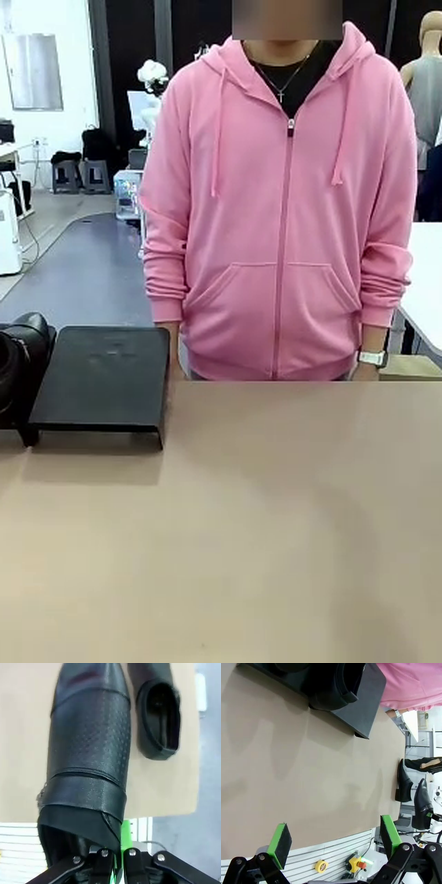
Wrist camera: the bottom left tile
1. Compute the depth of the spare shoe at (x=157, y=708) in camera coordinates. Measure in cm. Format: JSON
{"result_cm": 33.4}
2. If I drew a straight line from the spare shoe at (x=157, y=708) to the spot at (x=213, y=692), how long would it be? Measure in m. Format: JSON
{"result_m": 1.250}
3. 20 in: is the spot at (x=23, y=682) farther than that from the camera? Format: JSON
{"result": false}
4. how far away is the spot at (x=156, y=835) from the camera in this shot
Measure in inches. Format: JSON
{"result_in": 54.3}
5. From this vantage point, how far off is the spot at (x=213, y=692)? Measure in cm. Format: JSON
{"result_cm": 121.4}
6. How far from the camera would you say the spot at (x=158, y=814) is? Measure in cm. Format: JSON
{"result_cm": 39.6}
